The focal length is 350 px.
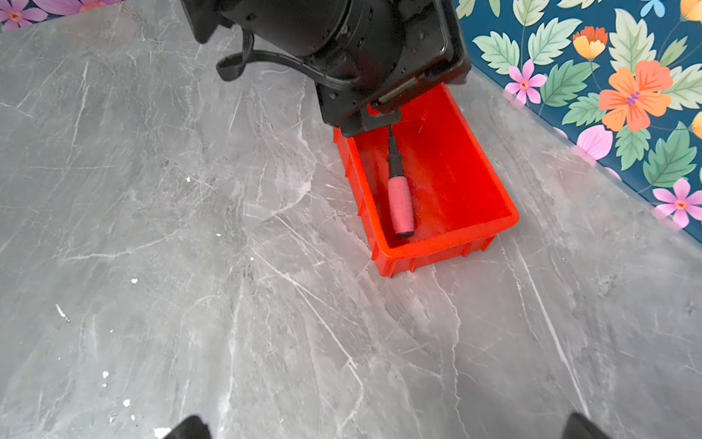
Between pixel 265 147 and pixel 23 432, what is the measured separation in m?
0.292

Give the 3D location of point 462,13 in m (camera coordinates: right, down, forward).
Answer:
(0.165, -0.278, 0.520)

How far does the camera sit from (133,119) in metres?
0.405

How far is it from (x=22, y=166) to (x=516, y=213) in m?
0.466

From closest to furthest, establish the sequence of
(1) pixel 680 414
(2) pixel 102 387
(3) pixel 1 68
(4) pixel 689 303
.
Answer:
(2) pixel 102 387 < (1) pixel 680 414 < (4) pixel 689 303 < (3) pixel 1 68

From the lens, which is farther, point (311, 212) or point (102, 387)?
point (311, 212)

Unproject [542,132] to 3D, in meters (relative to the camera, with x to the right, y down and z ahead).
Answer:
(0.265, -0.111, 0.480)

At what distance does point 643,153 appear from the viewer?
0.421 metres

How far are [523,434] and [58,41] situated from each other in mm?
643

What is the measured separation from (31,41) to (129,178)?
0.814 ft

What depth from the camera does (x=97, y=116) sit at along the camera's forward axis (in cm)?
40.2

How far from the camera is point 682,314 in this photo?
0.351 m

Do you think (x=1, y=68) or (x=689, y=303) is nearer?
(x=689, y=303)

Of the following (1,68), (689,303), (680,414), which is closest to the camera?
(680,414)

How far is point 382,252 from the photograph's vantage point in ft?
0.947

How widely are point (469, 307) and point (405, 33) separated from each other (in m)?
0.228

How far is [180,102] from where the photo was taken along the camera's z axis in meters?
0.429

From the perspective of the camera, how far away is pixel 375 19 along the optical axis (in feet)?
0.646

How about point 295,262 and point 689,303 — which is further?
point 689,303

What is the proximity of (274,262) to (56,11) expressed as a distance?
0.440 m

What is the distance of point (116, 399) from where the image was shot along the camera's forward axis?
26.1 centimetres

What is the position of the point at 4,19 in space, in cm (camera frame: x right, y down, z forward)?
(-41.3, -22.1, 45.5)

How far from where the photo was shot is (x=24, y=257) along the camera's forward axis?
0.310 meters
